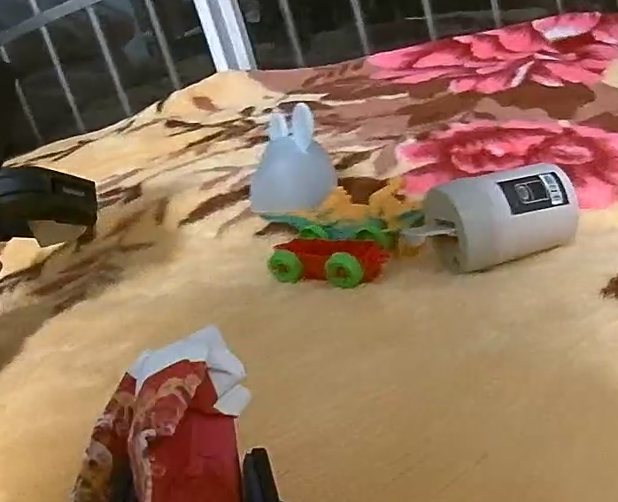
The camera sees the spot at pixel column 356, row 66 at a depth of 715 millimetres.
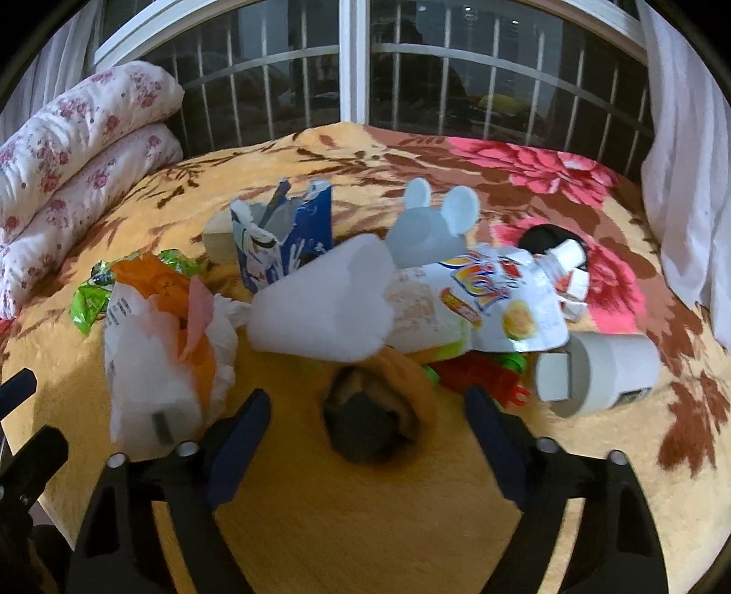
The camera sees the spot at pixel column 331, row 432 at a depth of 94 millimetres.
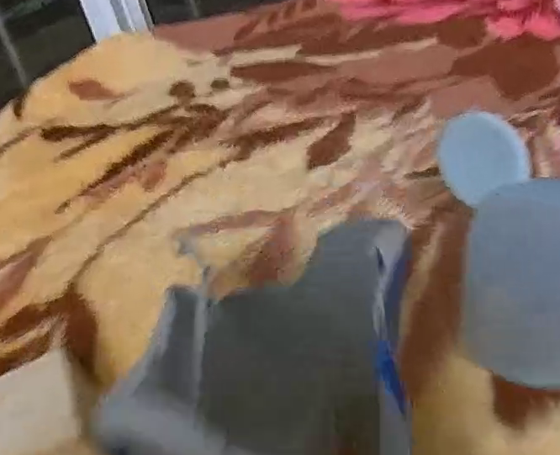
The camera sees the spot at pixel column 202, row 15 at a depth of 586 millimetres.
